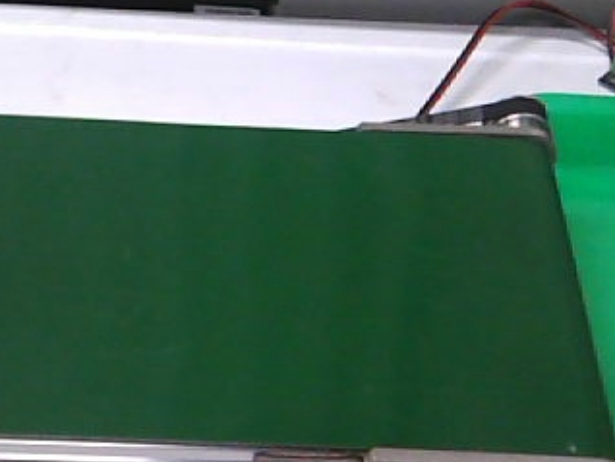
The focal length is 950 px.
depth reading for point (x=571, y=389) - 30.0 cm
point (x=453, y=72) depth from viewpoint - 50.4 cm
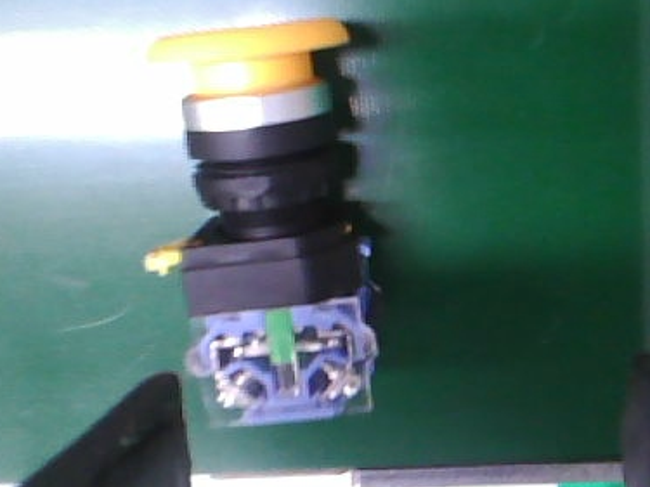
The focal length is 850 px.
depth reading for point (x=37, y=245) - 19.7 cm
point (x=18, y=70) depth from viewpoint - 18.9 cm
